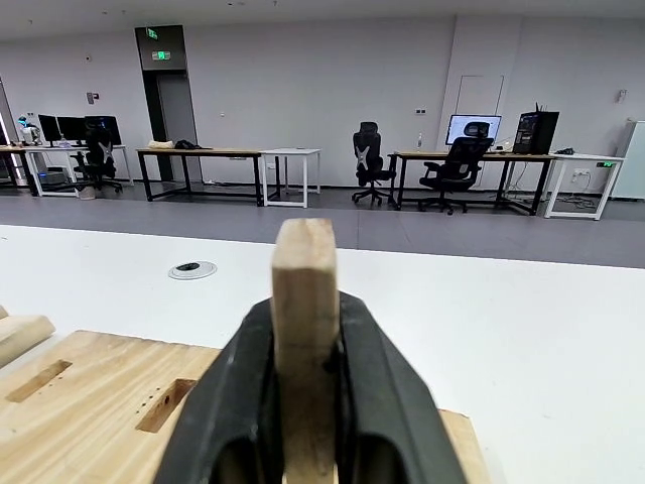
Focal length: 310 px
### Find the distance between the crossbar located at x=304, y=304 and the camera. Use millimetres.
61 millimetres.

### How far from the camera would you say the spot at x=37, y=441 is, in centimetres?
12.6 centimetres.

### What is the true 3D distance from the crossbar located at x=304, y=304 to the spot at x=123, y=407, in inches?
5.2 inches.

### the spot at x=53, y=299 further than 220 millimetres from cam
Yes.

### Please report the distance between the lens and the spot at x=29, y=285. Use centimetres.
33.4 centimetres.

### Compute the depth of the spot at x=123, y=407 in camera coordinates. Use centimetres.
14.1 centimetres.

